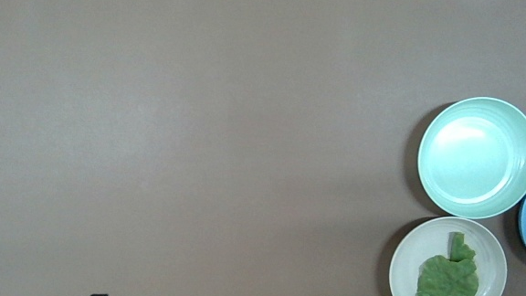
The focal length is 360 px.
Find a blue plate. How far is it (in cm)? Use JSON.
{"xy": [472, 152], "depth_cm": 58.7}
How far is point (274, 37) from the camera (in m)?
0.576
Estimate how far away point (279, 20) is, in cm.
57.4
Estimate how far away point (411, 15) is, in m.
0.574
